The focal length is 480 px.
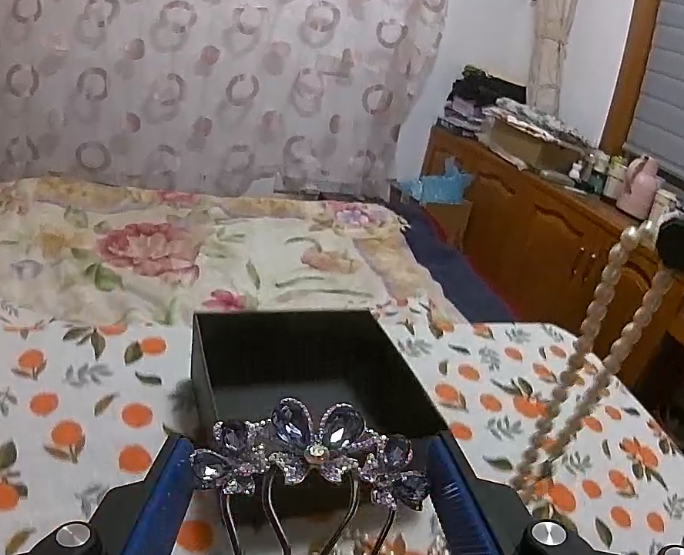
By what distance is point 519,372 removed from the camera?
42.8 cm

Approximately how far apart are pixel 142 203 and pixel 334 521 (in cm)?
122.4

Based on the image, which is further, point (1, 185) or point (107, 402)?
point (1, 185)

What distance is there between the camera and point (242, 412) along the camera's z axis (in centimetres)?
30.3

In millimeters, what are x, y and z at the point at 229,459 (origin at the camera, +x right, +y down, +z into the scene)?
(-28, 46, 110)

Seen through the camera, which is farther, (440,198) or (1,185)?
(440,198)

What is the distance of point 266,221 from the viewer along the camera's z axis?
4.393 feet

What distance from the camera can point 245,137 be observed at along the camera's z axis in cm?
204.2

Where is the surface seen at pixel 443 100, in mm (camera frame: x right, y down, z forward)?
(524, -914, 2283)

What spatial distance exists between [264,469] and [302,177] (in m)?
2.18

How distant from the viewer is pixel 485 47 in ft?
7.15

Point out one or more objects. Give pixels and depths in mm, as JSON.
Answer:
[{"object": "wooden cabinet", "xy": [560, 238], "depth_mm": 1593}, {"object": "orange-print cloth", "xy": [5, 415], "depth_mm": 243}, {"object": "purple jewelled flower hair comb", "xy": [310, 442], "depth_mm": 115}, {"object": "open black box", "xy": [313, 365], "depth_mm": 346}]

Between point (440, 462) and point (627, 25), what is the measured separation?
2.30 metres

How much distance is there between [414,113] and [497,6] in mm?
763

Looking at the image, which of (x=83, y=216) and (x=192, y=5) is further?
(x=192, y=5)

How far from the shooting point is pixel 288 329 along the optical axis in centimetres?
32.7

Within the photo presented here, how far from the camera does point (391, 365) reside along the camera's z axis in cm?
31.5

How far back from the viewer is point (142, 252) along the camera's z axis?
3.451 feet
